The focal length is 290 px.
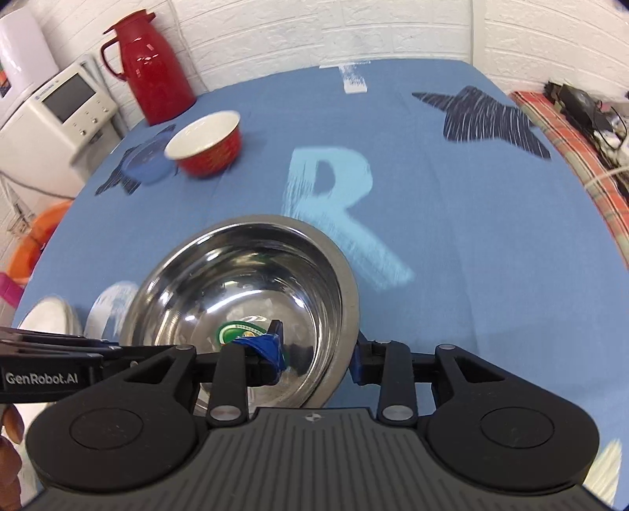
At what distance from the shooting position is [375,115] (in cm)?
38.0

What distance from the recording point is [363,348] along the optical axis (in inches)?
4.16

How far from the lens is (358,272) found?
0.234m

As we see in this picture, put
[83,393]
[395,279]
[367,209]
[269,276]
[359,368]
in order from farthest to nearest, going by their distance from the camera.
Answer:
[367,209], [395,279], [269,276], [359,368], [83,393]

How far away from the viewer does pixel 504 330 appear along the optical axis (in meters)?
0.178

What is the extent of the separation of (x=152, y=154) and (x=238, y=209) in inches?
9.92

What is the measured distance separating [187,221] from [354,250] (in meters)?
0.198

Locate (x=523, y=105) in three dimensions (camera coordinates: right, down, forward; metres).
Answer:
(0.516, -0.372, 0.515)

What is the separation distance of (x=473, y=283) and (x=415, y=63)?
543mm

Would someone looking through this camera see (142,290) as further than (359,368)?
Yes

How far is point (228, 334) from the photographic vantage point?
6.53 inches

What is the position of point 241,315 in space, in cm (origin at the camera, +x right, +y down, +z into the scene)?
(-4.5, 3.7, 17.3)

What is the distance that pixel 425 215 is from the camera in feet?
0.838

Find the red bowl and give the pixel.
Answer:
[206,144]

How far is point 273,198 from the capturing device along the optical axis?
30.9cm

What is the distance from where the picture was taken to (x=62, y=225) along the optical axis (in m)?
0.419

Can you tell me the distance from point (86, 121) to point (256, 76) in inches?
18.21
